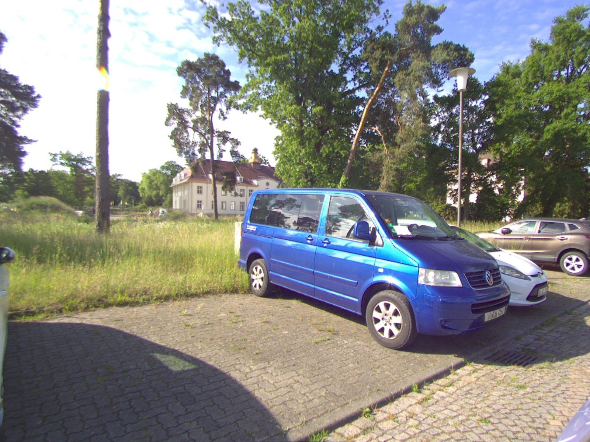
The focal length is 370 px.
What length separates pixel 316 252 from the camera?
543 centimetres

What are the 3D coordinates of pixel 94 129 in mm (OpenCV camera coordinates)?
(-7430, -3266, 13813)

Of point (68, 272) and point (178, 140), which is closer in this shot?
point (68, 272)

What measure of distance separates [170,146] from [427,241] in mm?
47736

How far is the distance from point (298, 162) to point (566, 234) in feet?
99.4

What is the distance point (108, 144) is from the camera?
46.4 feet

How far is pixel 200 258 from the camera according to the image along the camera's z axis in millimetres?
8142

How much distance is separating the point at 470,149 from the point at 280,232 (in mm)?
38069

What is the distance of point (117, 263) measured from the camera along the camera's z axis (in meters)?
7.16

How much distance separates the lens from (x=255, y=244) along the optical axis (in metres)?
6.89

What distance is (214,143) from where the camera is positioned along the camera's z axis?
48653mm

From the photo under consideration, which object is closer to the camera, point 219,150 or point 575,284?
point 575,284

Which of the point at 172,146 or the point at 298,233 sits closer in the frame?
the point at 298,233

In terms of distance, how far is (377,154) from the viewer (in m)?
34.0

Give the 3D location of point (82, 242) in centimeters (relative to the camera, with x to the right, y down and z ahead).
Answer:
(-575, 57, 1011)

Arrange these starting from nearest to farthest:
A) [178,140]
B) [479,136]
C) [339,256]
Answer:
[339,256] → [479,136] → [178,140]

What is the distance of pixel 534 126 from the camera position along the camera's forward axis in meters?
39.4

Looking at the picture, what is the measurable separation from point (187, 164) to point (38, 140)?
1582 cm

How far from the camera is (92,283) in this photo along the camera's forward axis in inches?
242

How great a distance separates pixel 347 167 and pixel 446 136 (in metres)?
17.8

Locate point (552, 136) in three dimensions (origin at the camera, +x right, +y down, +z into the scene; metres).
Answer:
(31.04, -9.83, 43.02)

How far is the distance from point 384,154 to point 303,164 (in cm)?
901

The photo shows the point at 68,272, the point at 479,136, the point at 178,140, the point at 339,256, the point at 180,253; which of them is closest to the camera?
the point at 339,256
